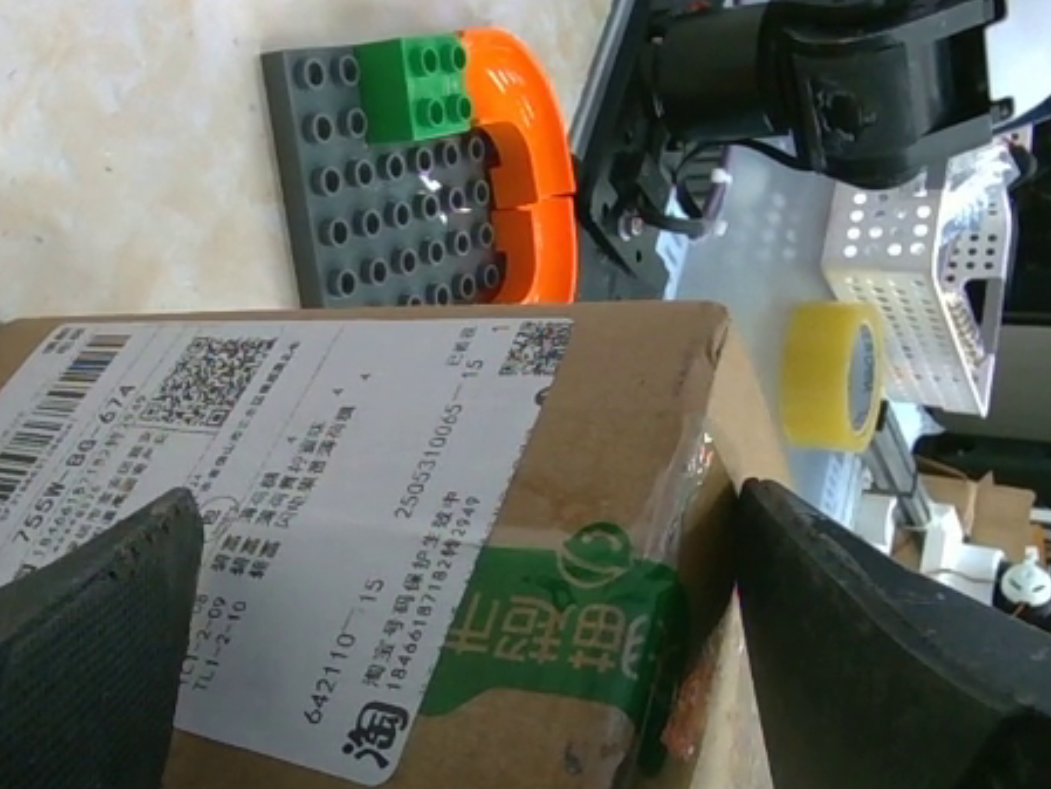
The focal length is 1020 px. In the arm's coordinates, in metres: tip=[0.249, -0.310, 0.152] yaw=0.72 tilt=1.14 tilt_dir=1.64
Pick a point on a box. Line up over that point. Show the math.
Box: at (530, 441)
Going straight down, the gripper lands at: (468, 508)
Error right in the image ≈ -0.001 m
Error up in the image ≈ 0.011 m
Image right, in the arm's axes = (cos(yaw), sin(yaw)) = (cos(0.72), sin(0.72)) = (0.752, 0.659)
Image up, in the arm's axes = (-sin(yaw), cos(yaw)) = (-0.659, 0.752)
Move = error right * image right + error up * image up = -0.001 * (0.752, 0.659) + 0.011 * (-0.659, 0.752) = (-0.008, 0.008) m
Goal = tip + move = (0.249, -0.310) + (-0.008, 0.008) = (0.241, -0.302) m
Length of the move = sqrt((-0.008)^2 + 0.008^2) = 0.011 m
Lined up before moving (within 0.02 m)? 0.011 < 0.02, so yes
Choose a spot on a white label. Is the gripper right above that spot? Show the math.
White label: at (338, 429)
Going straight down, the gripper lands at: (468, 508)
Error right in the image ≈ -0.005 m
Error up in the image ≈ 0.011 m
Image right, in the arm's axes = (cos(yaw), sin(yaw)) = (cos(0.72), sin(0.72)) = (0.752, 0.659)
Image up, in the arm's axes = (-sin(yaw), cos(yaw)) = (-0.659, 0.752)
Move = error right * image right + error up * image up = -0.005 * (0.752, 0.659) + 0.011 * (-0.659, 0.752) = (-0.011, 0.005) m
Goal = tip + move = (0.249, -0.310) + (-0.011, 0.005) = (0.238, -0.305) m
Length of the move = sqrt((-0.011)^2 + 0.005^2) = 0.012 m
Lined up (within 0.02 m)? 0.012 < 0.02, so yes
